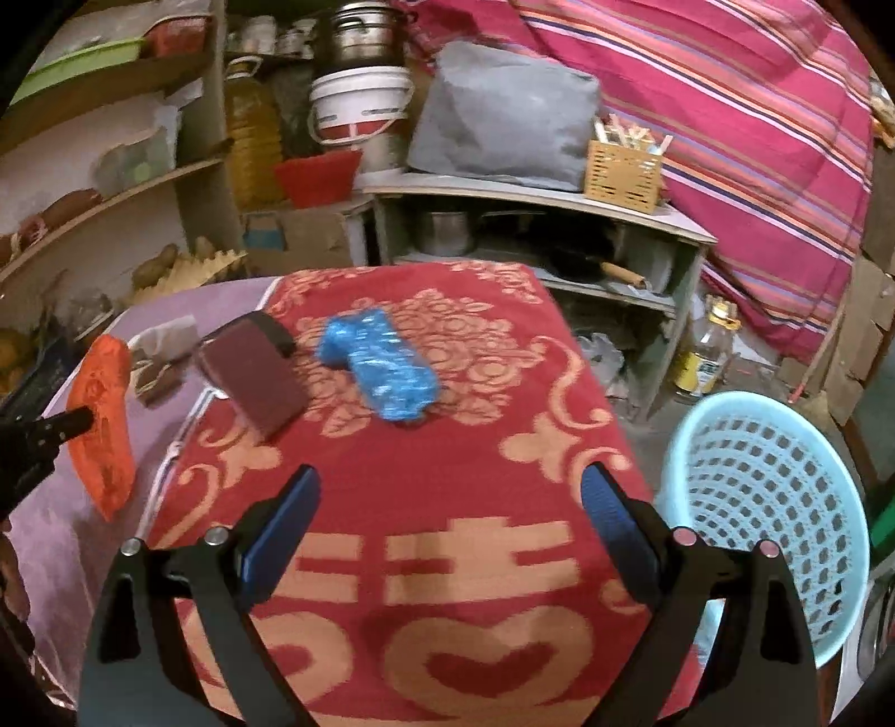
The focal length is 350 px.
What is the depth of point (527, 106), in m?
0.566
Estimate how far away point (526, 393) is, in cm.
25.4
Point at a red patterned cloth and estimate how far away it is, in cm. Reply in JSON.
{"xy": [448, 448], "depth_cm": 21.9}
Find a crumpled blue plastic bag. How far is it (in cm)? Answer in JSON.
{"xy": [386, 364], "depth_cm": 23.7}
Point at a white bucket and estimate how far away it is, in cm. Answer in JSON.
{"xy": [361, 107], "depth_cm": 70.8}
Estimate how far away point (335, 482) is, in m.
0.197
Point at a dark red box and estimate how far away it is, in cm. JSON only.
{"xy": [255, 381], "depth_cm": 22.1}
